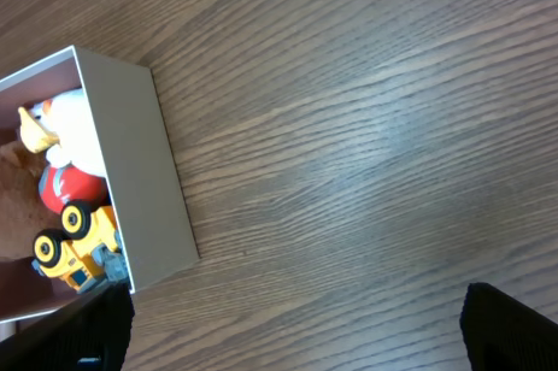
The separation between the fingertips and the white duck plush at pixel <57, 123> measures 33 cm.
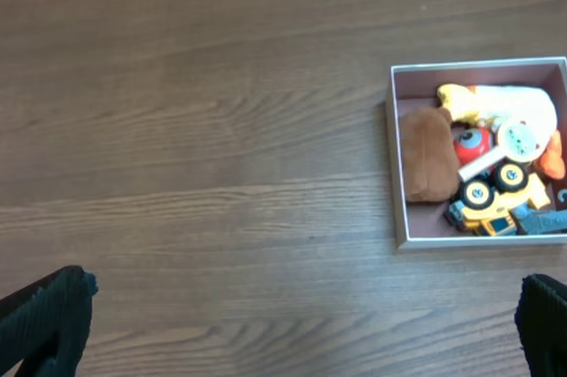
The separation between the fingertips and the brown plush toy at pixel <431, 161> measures 39 cm.
